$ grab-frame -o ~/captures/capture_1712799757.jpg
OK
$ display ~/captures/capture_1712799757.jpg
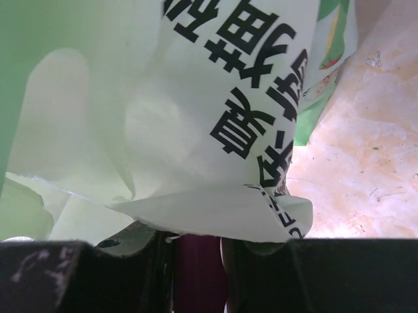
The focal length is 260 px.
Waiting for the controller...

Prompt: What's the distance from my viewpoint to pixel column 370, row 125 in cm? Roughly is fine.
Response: 22 centimeters

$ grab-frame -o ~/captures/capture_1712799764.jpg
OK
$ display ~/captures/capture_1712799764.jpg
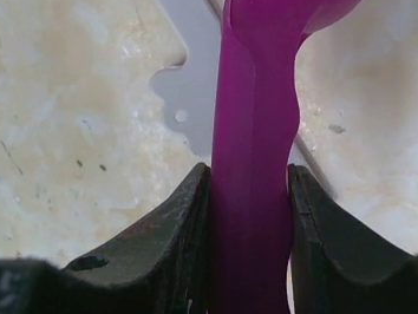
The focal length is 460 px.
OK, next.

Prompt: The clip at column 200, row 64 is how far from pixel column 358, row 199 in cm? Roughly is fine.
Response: 10 centimeters

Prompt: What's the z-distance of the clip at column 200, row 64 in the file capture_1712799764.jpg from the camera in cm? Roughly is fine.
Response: 21 centimeters

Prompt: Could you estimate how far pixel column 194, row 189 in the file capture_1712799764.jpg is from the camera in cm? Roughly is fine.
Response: 12 centimeters

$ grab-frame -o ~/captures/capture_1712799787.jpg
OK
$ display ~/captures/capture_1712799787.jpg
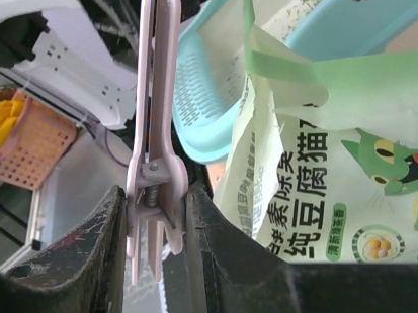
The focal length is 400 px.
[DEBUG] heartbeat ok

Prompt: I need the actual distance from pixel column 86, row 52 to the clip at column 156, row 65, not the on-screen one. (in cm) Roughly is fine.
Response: 85 centimeters

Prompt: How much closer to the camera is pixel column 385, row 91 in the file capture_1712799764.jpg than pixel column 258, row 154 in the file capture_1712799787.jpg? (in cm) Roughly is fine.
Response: 16 centimeters

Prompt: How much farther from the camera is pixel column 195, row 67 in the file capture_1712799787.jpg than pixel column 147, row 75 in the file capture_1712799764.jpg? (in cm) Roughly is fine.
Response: 44 centimeters

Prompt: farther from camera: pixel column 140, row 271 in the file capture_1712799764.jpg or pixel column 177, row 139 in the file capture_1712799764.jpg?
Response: Pixel column 177, row 139 in the file capture_1712799764.jpg

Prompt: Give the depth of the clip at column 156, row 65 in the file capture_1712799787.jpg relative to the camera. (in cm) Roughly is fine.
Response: 13 centimeters

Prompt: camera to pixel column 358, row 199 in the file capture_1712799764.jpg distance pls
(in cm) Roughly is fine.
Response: 22 centimeters

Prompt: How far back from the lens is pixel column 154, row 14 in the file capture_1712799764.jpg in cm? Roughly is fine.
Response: 22 centimeters

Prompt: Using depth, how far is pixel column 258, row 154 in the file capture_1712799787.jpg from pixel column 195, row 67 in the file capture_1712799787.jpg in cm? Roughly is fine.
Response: 36 centimeters

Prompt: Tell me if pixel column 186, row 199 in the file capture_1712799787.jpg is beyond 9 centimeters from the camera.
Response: Yes

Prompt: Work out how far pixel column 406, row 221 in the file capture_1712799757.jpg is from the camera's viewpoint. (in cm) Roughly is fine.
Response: 23 centimeters

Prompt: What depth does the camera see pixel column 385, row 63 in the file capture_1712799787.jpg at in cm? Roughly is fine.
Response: 32 centimeters

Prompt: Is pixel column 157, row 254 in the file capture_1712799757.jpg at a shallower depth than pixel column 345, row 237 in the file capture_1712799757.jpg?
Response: Yes

